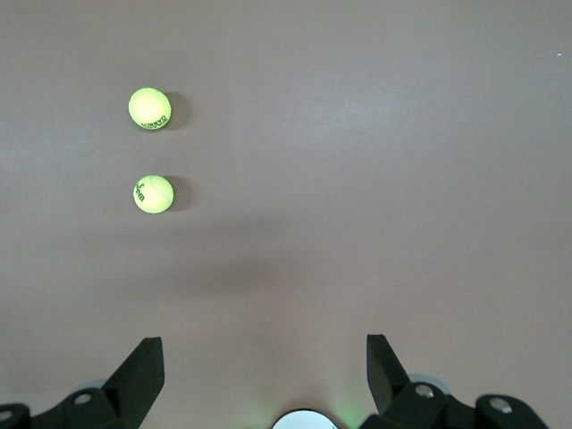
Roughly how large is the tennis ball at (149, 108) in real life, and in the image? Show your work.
True size ≈ 6.7 cm
Edges: (129, 108), (171, 108)
Size in the image = 171 − 129 = 42 px
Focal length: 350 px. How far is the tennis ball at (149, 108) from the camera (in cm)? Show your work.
Depth = focal length × true size / size in the image = 350 × 6.7 / 42 = 55.8 cm
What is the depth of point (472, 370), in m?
0.70
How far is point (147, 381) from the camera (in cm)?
13.3
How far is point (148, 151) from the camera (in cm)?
64.0
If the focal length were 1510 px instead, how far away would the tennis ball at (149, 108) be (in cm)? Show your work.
Depth = focal length × true size / size in the image = 1510 × 6.7 / 42 = 240.9 cm
